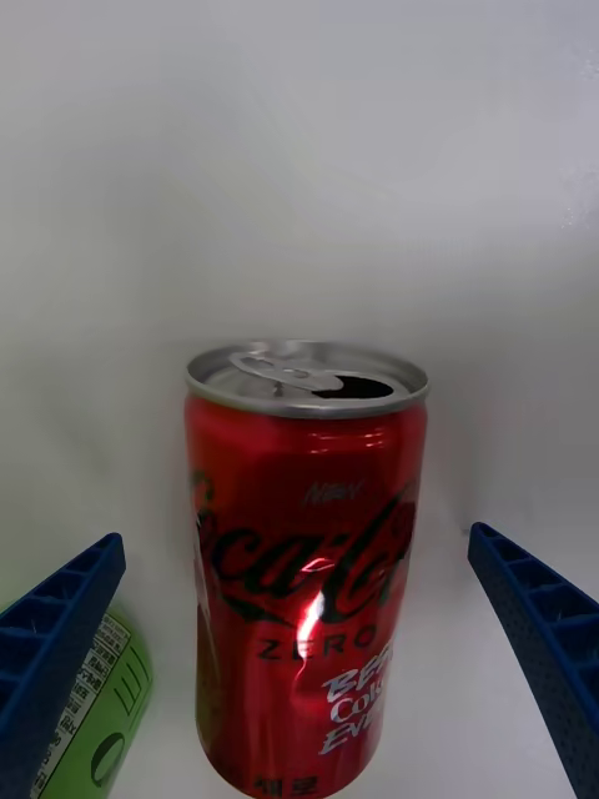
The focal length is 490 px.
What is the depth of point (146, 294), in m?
0.14
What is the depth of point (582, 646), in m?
0.10
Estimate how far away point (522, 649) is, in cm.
11.1
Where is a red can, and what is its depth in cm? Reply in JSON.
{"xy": [306, 490], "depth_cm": 8.8}
